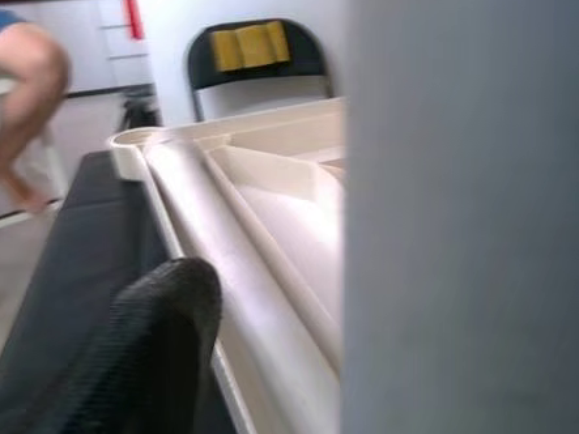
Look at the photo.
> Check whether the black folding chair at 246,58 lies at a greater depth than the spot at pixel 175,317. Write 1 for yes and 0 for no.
1
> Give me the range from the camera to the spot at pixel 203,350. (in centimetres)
It's about 8.7 centimetres away.
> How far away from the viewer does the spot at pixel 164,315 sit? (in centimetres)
Roughly 7.8 centimetres from the viewpoint.
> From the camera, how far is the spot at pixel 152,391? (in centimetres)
Looks like 7.0 centimetres.
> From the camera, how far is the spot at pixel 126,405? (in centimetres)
Close to 6.6 centimetres.
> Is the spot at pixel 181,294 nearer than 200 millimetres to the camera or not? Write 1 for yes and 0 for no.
1
